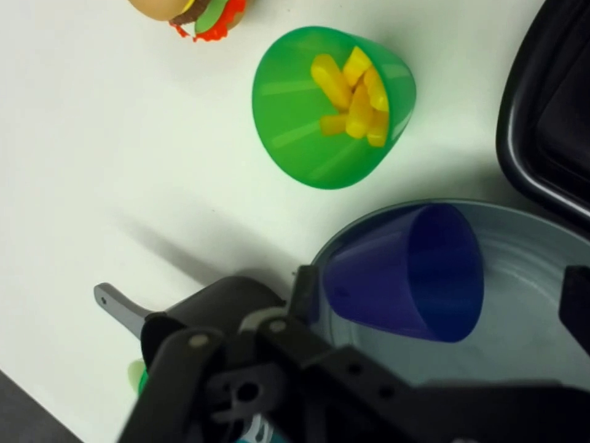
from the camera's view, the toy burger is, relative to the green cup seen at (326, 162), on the left.
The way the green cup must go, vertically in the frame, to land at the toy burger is up.
